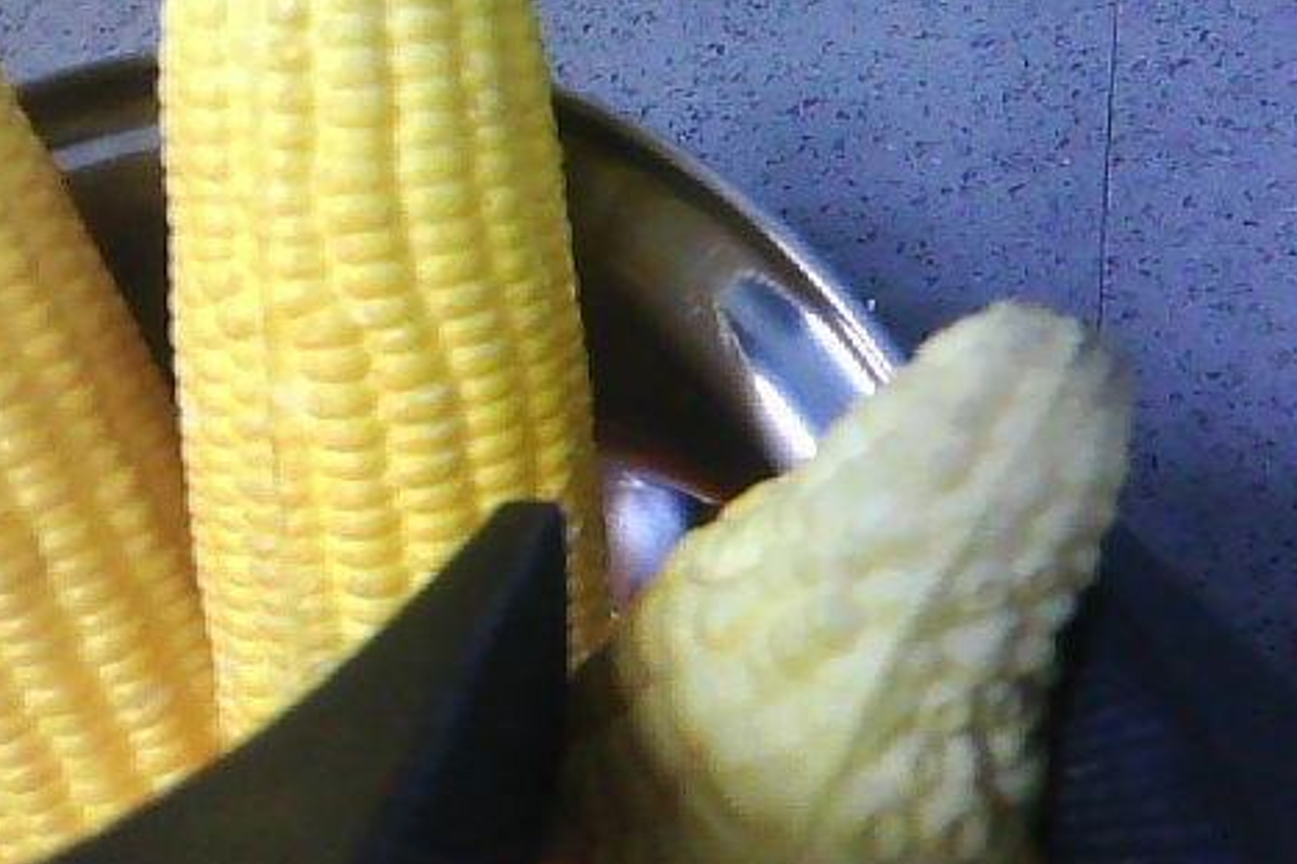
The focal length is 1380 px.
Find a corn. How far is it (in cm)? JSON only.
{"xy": [379, 345], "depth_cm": 16.2}
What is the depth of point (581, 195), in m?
0.192
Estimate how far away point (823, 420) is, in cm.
17.6
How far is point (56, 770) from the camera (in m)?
0.191
